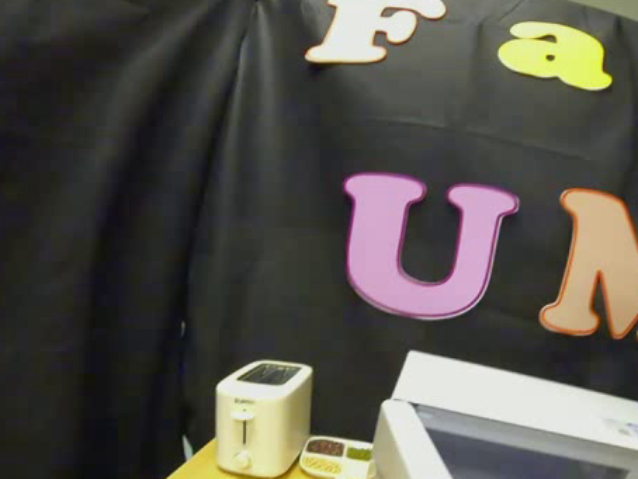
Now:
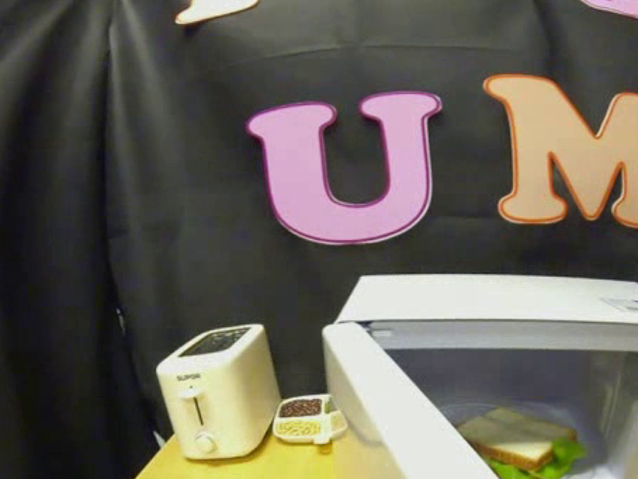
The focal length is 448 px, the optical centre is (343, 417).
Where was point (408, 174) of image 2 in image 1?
[471, 266]
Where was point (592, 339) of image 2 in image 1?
[584, 451]
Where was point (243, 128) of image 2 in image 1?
[340, 184]
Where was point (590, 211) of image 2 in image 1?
[619, 330]
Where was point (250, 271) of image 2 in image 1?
[311, 316]
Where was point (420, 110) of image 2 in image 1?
[499, 208]
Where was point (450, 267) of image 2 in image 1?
[487, 357]
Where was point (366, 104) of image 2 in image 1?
[453, 191]
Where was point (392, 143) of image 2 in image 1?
[466, 234]
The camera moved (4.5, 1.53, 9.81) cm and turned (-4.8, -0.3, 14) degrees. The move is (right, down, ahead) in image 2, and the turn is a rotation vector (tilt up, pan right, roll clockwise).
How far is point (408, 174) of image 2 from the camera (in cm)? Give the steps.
Same point in image 1: (471, 266)
Lens distortion: too large to triangulate
Depth: about 58.7 cm
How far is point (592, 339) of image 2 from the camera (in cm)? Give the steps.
Same point in image 1: (584, 451)
Lens distortion: too large to triangulate
Depth: about 31.9 cm
